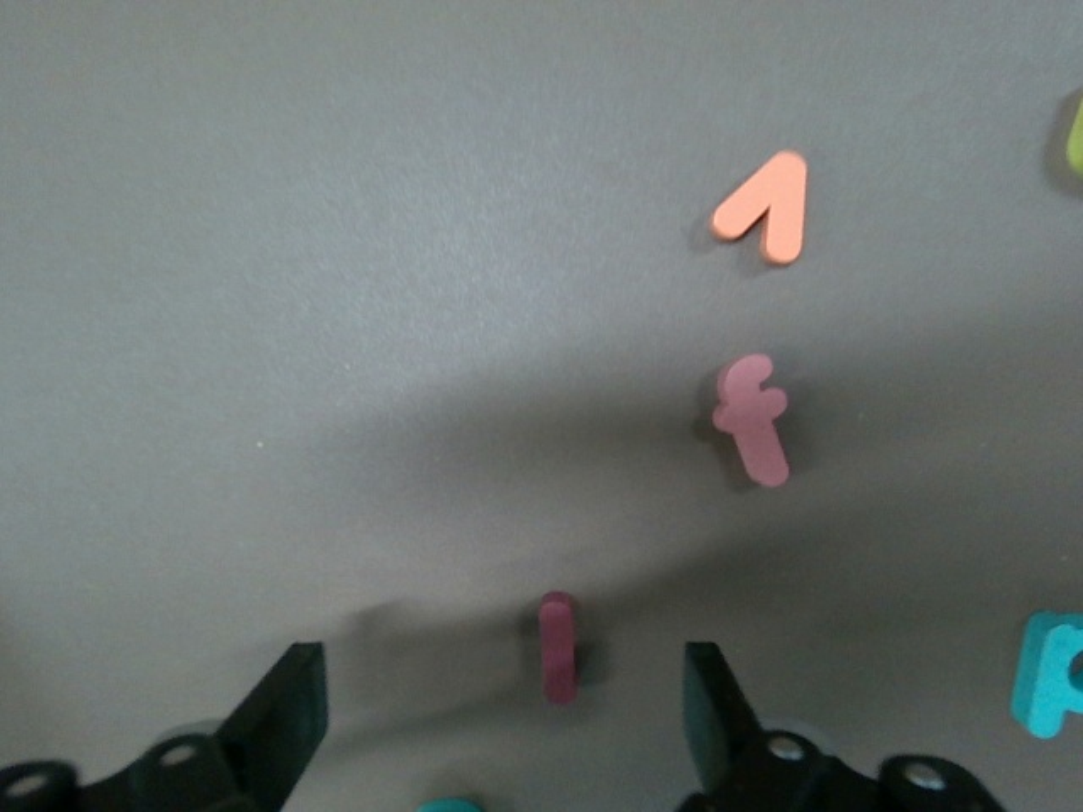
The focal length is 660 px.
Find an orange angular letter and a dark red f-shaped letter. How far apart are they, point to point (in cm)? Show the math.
Orange angular letter: pixel (764, 203), depth ≈ 15.6 cm
Dark red f-shaped letter: pixel (750, 416), depth ≈ 16.1 cm
Difference in the image plane ≈ 5.1 cm
Depth difference = 16.1 - 15.6 = 0.5 cm
Distance = √(difference in the image plane² + depth difference²) = √(5.1² + 0.5²) = 5.1 cm
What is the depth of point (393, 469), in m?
0.171
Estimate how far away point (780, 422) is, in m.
0.168
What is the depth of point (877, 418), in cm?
16.7
